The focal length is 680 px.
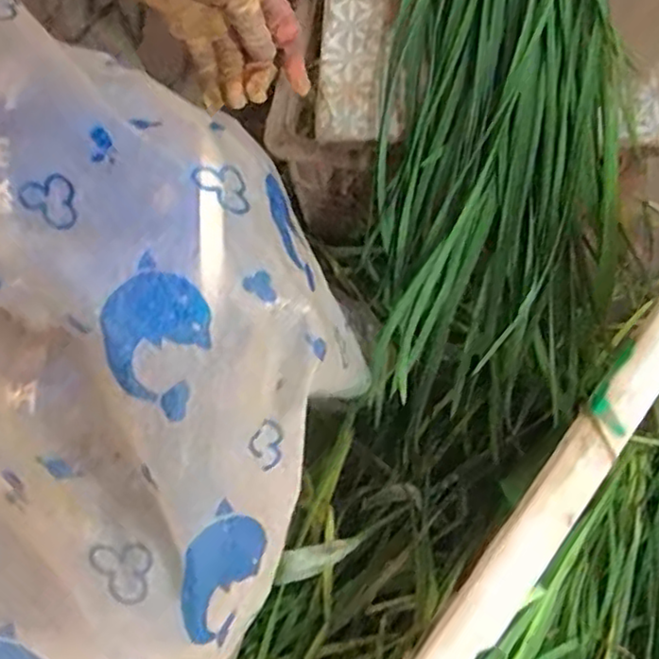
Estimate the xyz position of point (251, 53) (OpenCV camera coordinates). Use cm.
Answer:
(-5.3, -19.1, 46.1)

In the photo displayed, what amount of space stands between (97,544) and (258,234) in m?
0.145

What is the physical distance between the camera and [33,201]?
301 mm

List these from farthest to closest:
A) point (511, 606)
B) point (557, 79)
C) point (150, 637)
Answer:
point (557, 79), point (511, 606), point (150, 637)

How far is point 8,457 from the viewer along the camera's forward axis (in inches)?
11.35

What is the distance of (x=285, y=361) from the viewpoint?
31.8cm

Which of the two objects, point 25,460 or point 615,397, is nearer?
point 25,460

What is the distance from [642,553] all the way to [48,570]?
1.393 ft

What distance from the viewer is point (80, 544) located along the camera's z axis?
0.948 ft

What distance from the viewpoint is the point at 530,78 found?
459mm

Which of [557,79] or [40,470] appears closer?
[40,470]

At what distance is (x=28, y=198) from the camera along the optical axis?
0.302 metres

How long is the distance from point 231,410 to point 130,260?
0.077m

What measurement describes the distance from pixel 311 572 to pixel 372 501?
8.0 cm

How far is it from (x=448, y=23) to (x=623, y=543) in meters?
0.414

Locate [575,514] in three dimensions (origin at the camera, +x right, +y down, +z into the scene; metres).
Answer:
(0.124, 0.093, 0.336)

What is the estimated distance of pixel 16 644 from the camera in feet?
0.930

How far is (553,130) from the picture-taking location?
455 mm

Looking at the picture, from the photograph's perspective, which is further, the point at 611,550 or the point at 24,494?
the point at 611,550

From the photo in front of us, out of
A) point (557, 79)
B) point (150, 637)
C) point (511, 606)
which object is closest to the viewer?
point (150, 637)

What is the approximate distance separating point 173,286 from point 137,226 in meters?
0.030

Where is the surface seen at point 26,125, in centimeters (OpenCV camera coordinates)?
(-12.9, -8.9, 30.0)

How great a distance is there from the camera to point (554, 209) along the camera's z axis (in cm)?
45.9
